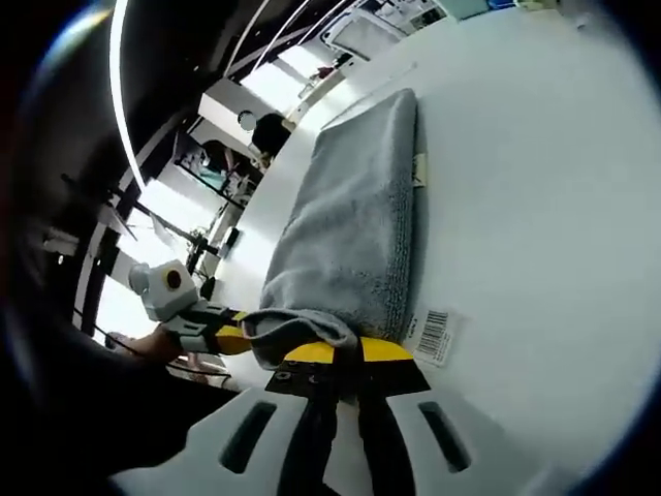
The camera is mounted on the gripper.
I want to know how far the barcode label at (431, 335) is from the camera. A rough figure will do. Around 10 cm
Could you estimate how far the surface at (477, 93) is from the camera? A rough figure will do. Around 15 cm
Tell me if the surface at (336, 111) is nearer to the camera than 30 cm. No
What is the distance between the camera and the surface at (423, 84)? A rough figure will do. Around 24 cm
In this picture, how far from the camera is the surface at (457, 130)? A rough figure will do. Around 15 cm
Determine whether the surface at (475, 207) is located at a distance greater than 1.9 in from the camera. Yes
